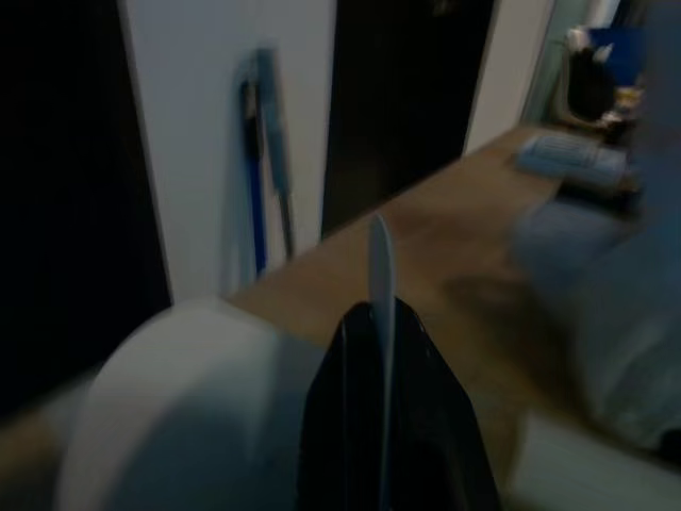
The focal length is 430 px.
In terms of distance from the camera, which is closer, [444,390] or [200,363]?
[444,390]

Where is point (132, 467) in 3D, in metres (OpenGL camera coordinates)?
(-0.046, -0.048, -0.095)

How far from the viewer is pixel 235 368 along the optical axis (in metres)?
0.12

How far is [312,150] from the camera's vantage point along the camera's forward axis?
2.519 ft

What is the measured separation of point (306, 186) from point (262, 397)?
27.34 inches

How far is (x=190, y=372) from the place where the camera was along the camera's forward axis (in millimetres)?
115

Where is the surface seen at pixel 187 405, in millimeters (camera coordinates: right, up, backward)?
(-38, -39, -108)

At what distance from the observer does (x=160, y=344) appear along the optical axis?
121 mm

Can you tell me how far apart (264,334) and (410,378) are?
0.06 m

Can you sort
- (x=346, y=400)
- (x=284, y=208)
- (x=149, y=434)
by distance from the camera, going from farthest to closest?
(x=284, y=208)
(x=149, y=434)
(x=346, y=400)

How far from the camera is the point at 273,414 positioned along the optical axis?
0.11m

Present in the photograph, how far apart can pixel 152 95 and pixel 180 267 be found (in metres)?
0.23

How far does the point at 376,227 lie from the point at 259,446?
62mm

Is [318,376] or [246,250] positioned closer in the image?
[318,376]

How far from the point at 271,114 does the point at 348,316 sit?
58.4cm

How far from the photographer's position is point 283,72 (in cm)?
66.2

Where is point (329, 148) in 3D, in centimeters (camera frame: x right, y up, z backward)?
(-2.4, 19.9, -85.3)

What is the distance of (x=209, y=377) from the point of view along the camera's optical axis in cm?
11.5

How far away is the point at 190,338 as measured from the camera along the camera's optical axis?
0.406 ft

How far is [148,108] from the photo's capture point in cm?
48.5

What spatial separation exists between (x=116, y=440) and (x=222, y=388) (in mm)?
26

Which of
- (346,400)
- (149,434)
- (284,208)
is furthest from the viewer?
(284,208)

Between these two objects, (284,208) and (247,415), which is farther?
(284,208)
